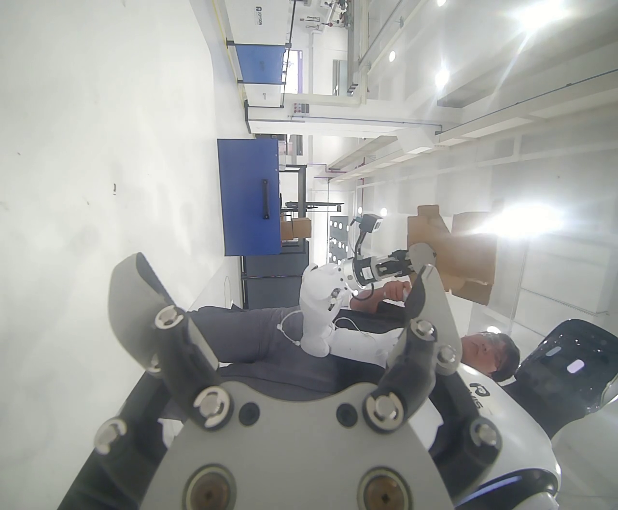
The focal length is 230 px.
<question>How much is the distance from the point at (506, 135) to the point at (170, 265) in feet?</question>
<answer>Approximately 19.0 feet.</answer>
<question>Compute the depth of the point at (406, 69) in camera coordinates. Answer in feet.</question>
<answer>Approximately 15.8 feet.</answer>
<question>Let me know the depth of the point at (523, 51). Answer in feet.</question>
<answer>Approximately 10.0 feet.</answer>
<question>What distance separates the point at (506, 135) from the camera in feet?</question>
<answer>Approximately 13.0 feet.</answer>
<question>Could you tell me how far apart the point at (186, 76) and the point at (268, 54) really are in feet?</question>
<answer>Approximately 15.3 feet.</answer>
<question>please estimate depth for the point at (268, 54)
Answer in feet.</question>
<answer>Approximately 12.7 feet.</answer>
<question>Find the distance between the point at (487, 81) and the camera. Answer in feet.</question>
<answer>Approximately 12.2 feet.</answer>
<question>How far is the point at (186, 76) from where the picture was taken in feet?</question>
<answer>Approximately 1.4 feet.</answer>
